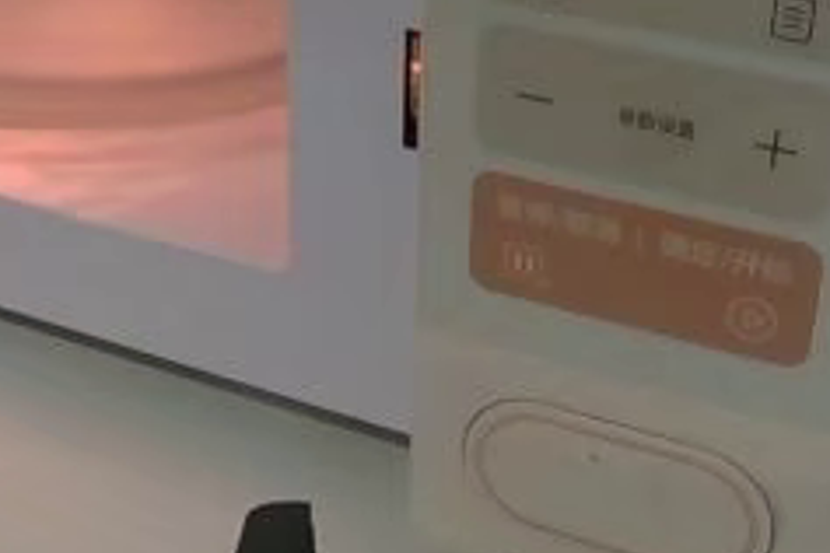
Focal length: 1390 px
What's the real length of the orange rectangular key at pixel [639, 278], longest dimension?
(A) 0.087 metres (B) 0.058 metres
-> B
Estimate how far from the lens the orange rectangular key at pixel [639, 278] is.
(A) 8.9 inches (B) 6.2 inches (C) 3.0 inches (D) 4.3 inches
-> A
